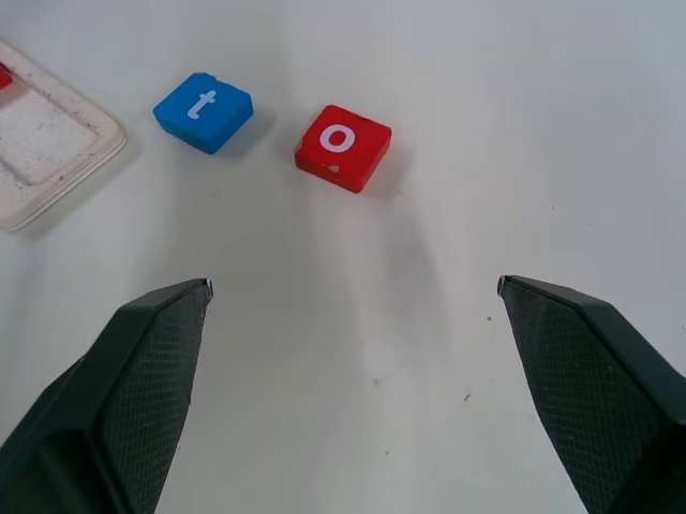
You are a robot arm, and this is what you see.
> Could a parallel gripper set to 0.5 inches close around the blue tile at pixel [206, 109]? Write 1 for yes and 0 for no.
0
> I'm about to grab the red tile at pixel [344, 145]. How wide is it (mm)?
about 34 millimetres
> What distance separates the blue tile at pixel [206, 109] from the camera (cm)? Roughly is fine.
about 19 centimetres
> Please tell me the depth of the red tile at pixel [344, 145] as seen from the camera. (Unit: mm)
about 178 millimetres
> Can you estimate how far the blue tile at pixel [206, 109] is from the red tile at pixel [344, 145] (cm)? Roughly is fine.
about 6 centimetres
